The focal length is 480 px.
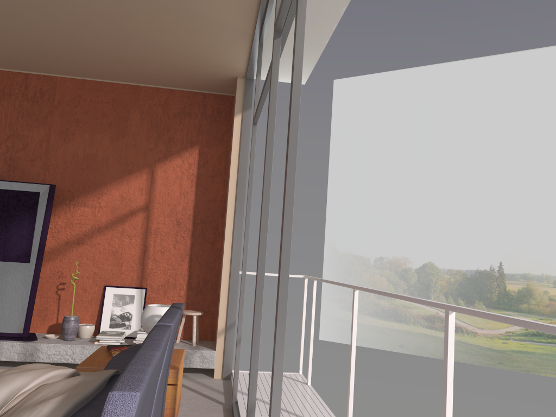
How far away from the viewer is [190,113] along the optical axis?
5668 mm

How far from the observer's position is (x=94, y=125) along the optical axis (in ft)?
18.0

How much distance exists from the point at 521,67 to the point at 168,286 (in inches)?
753

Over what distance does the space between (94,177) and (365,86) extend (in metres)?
19.5

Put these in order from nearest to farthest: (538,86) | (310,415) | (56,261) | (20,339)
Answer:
1. (310,415)
2. (20,339)
3. (56,261)
4. (538,86)

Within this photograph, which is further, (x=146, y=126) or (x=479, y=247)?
(x=479, y=247)

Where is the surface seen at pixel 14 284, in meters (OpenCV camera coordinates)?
(-2.62, 0.75, 4.80)

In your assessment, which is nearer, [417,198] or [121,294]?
[121,294]

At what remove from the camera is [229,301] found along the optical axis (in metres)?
4.92

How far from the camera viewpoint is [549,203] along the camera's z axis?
1840cm

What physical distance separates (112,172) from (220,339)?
2242mm

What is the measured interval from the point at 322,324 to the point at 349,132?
30.5ft

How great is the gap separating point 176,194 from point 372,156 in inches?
705

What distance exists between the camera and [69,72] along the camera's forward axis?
5.40 meters

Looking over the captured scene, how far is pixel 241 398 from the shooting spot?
13.0 ft

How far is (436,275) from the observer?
20.2m

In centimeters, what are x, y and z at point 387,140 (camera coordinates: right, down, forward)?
(503, -311, 2215)

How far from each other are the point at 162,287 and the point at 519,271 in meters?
17.0

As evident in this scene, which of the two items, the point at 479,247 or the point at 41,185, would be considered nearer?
the point at 41,185

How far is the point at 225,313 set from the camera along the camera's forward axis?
493 cm

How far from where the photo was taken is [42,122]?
5.43 m

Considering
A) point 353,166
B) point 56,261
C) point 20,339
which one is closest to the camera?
point 20,339

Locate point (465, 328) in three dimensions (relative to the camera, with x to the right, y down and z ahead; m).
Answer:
(7.55, 4.82, 19.39)
